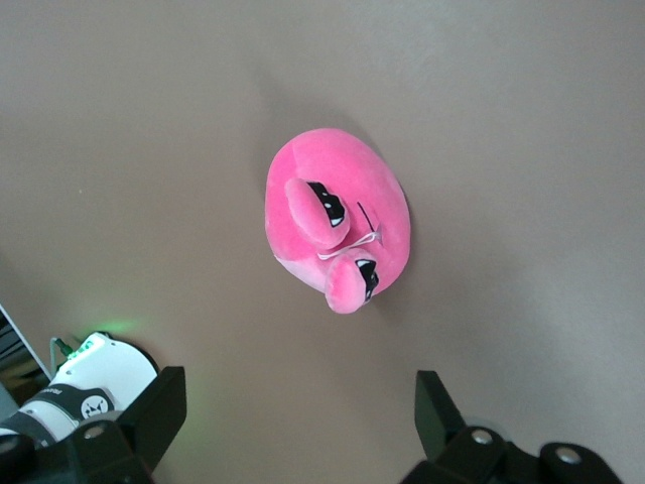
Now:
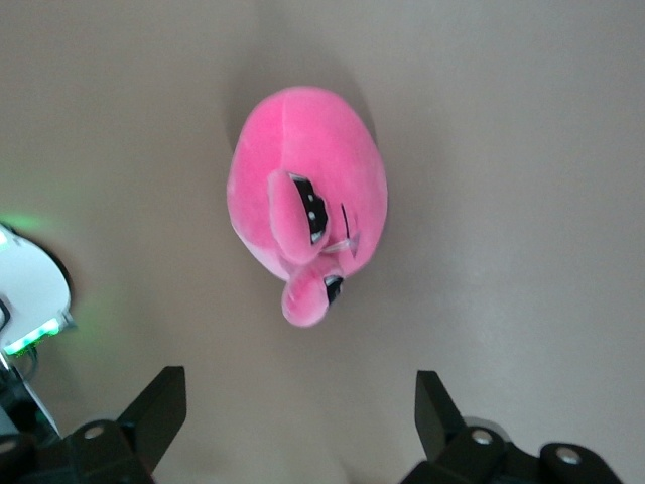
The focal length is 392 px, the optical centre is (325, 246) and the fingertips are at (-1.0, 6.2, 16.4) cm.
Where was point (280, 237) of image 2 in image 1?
[302, 222]
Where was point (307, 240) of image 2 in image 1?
[327, 223]
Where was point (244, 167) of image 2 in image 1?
[273, 201]
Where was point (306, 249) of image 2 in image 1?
[328, 230]
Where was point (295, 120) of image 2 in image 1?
[304, 150]
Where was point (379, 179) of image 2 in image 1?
[390, 181]
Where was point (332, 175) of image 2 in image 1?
[343, 181]
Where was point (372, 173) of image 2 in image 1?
[380, 175]
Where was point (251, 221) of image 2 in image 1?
[286, 239]
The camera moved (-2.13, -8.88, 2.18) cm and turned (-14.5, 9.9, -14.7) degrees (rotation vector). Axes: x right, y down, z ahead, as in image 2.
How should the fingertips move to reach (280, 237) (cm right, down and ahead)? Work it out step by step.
In image 1: (302, 222)
Lens distortion: small
Corrected for the turn = (302, 222) rotated by (14.5, -9.9, 14.7) degrees = (251, 103)
Parallax in y = 103 - 237 = -134 px
Pixels from centre = 103 - 246 = -143 px
Depth = (focal length * move down - pixels from centre * move ahead) / parallax = (392 * (-8.88) - (-143) * 2.18) / (-134) = (-3480.96 - (-311.74)) / (-134) = -3169.22 / (-134) = 23.7 cm
Right of the camera = (x - centre x) * depth / focal length = (280 - 325) * 23.7 / 392 = -2.7 cm
Down from the camera = (y - centre y) * depth / focal length = (237 - 246) * 23.7 / 392 = -0.5 cm
From the fingertips = (right, down, depth) - fingertips = (-2.7, -0.5, 23.7) - (-1.0, 6.2, 16.4) = (-1.7, -6.7, 7.3) cm
Between the fingers? no
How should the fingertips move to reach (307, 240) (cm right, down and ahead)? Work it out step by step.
In image 1: (327, 223)
Lens distortion: small
Corrected for the turn = (327, 223) rotated by (14.5, -9.9, 14.7) degrees = (277, 112)
Parallax in y = 112 - 240 = -128 px
Pixels from centre = 112 - 246 = -134 px
Depth = (focal length * move down - pixels from centre * move ahead) / parallax = (392 * (-8.88) - (-134) * 2.18) / (-128) = (-3480.96 - (-292.12)) / (-128) = -3188.84 / (-128) = 24.9 cm
Right of the camera = (x - centre x) * depth / focal length = (307 - 325) * 24.9 / 392 = -1.1 cm
Down from the camera = (y - centre y) * depth / focal length = (240 - 246) * 24.9 / 392 = -0.4 cm
From the fingertips = (right, down, depth) - fingertips = (-1.1, -0.4, 24.9) - (-1.0, 6.2, 16.4) = (-0.1, -6.6, 8.5) cm
Between the fingers? no
